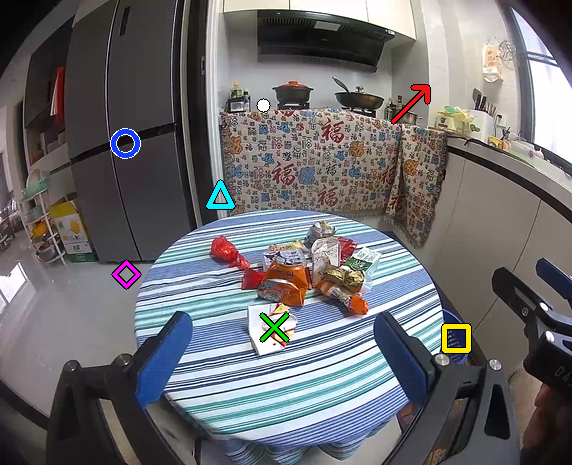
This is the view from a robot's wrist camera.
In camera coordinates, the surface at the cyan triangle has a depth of 106.1 centimetres.
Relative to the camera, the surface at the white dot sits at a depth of 133.5 centimetres.
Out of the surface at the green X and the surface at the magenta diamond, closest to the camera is the surface at the green X.
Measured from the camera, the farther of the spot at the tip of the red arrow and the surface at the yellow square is the spot at the tip of the red arrow.
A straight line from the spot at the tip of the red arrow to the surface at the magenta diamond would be 232.7 centimetres long.
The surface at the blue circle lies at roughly 83.9 centimetres from the camera.
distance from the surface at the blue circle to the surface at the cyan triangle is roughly 62.1 centimetres
